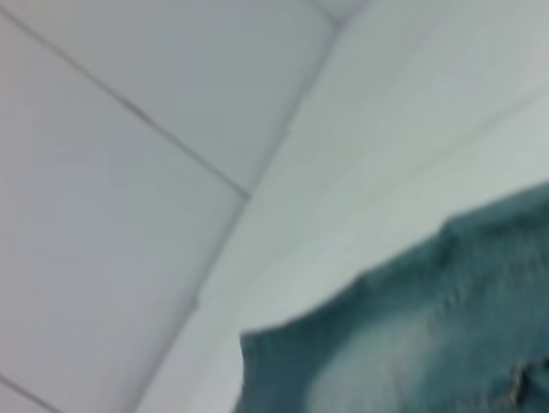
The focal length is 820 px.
### From where this photo was taken, how far away is the spot at column 21, row 64?
[A] 0.677m [B] 1.081m
[B]

### What's the depth of the spot at column 279, row 389 in this frame?
[A] 0.390m [B] 0.635m [C] 1.034m [D] 1.684m
[B]

### Okay, how far behind the spot at column 497, row 237 does the spot at column 104, row 179 sit?
[A] 0.419m [B] 0.640m [C] 0.977m
[B]

### Please tell me whether the spot at column 119, row 364 or the spot at column 262, row 124 is farther from the camera.
[A] the spot at column 119, row 364 [B] the spot at column 262, row 124
[B]

